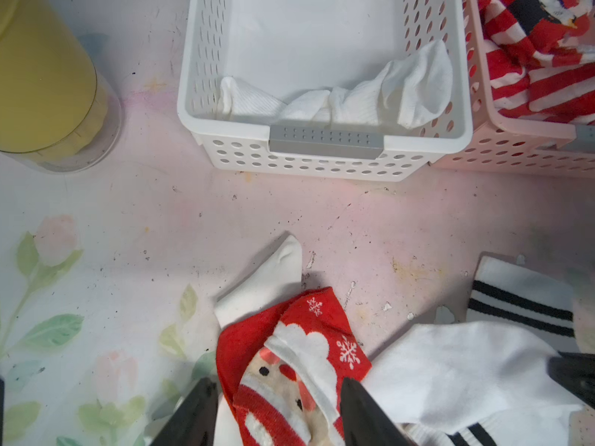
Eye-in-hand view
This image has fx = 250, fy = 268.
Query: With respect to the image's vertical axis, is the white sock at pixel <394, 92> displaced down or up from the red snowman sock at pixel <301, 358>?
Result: up
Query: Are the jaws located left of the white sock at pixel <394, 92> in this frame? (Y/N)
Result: Y
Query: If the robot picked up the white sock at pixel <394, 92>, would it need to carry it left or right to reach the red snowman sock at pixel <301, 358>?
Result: left
